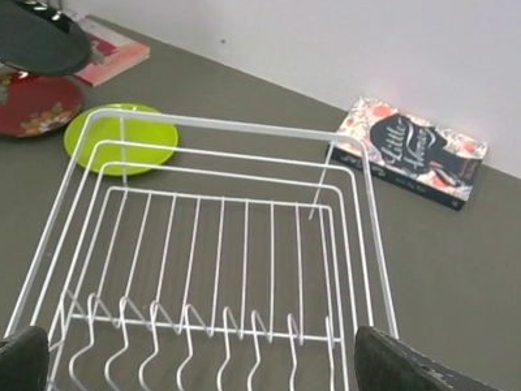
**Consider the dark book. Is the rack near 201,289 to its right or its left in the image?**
Left

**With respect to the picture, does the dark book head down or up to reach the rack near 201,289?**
Down

